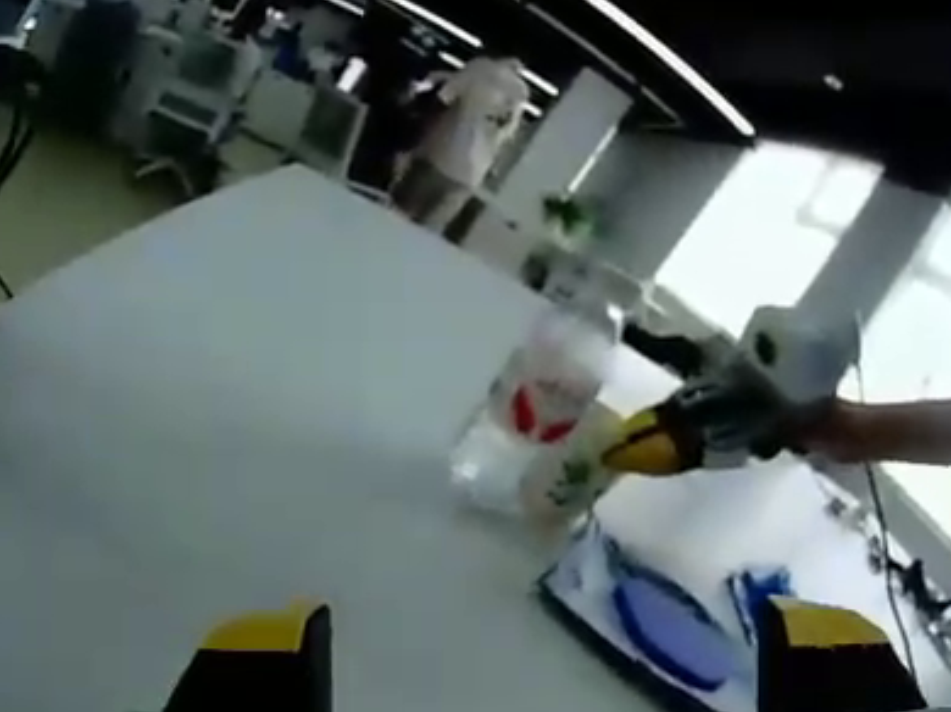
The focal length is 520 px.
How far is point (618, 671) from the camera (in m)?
0.273
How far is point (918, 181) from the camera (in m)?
2.548
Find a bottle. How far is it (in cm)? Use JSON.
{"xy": [547, 381], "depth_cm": 30.1}
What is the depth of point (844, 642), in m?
0.078
